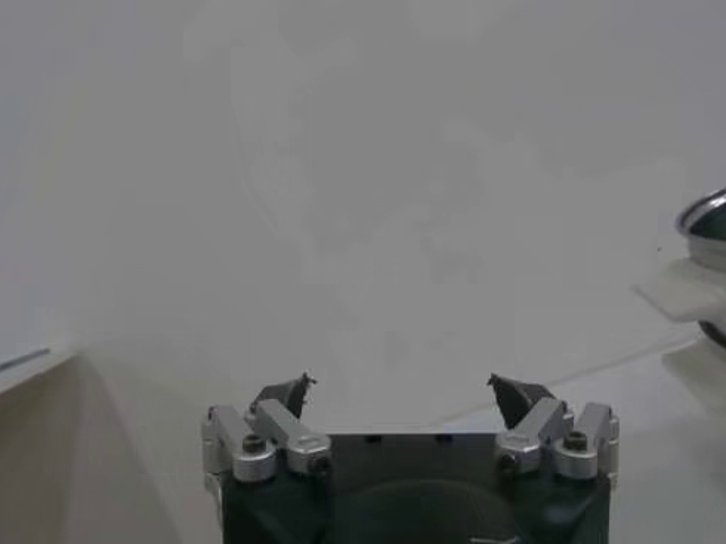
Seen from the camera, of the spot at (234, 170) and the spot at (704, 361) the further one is the spot at (234, 170).
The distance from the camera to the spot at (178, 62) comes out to 572 mm.
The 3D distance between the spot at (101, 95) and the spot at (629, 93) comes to 629 mm.
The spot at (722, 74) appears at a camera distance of 564 mm.
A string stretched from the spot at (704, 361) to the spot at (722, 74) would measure 429 mm.
